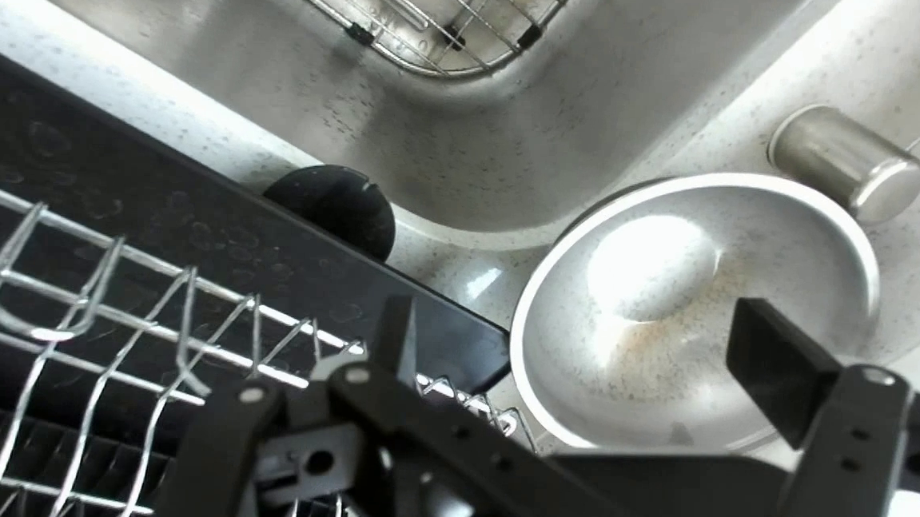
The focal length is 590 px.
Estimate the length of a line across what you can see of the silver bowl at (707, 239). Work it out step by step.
Real size ≈ 19.6 cm
Opposite edges: (516, 307), (876, 314)
Size in the image = √((876 - 516)² + (314 - 307)²) = 360 px
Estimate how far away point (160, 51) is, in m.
0.291
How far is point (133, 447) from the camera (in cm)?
33.4
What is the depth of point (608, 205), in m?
0.281
